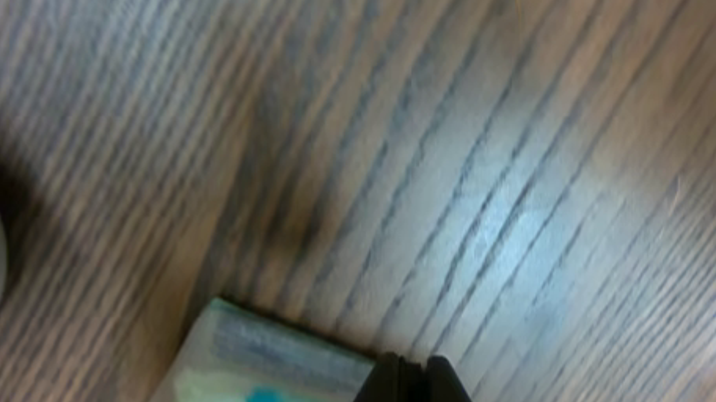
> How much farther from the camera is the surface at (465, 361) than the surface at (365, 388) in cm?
6.1cm
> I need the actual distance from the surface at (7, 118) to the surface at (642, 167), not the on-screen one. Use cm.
14.4cm
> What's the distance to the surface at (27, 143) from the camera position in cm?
10.9cm
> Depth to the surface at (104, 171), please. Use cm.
11.2cm
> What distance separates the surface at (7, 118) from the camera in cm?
10.7cm
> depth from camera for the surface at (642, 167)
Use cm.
12.5cm
